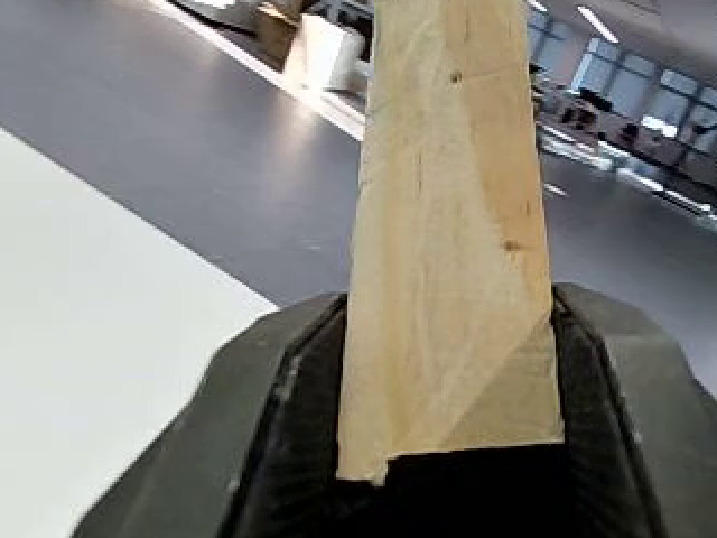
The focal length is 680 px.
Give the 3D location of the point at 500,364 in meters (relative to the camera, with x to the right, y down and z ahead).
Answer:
(0.017, 0.011, 0.080)

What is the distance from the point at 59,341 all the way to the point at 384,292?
1.161 feet

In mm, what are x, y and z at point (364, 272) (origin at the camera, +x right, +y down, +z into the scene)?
(1, 0, 89)

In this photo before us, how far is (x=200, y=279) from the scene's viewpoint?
0.52 m

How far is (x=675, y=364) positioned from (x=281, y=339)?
4.3 centimetres

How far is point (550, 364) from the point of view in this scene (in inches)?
3.12

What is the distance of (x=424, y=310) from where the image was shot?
0.09 metres

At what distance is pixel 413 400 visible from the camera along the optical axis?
3.13 inches

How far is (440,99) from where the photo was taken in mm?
101

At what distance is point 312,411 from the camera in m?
0.07

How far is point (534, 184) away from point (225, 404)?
0.05m

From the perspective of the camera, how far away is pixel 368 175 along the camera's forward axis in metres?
0.10

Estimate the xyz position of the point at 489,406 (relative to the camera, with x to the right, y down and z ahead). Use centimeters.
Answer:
(1.5, 1.6, 7.8)

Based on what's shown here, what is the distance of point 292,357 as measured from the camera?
75 mm

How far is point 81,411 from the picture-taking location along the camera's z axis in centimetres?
35.2

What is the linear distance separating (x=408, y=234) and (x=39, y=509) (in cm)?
26.2
